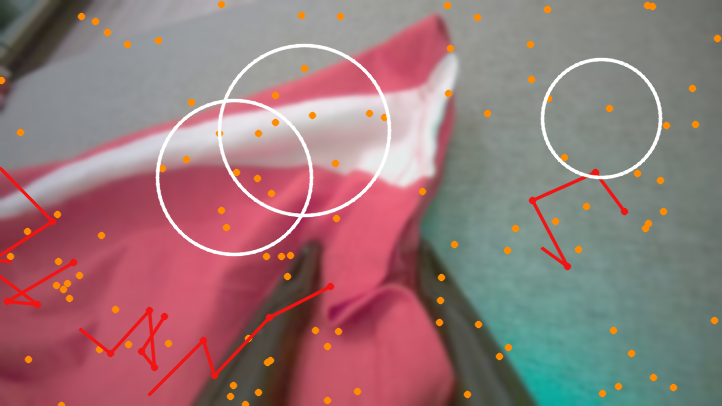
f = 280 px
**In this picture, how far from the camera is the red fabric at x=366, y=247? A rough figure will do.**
90 millimetres

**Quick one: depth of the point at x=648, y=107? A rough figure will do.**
96 millimetres

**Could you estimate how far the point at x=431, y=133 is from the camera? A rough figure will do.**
98 millimetres

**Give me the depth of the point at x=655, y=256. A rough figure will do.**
80 millimetres

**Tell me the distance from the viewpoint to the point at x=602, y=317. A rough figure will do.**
78 millimetres

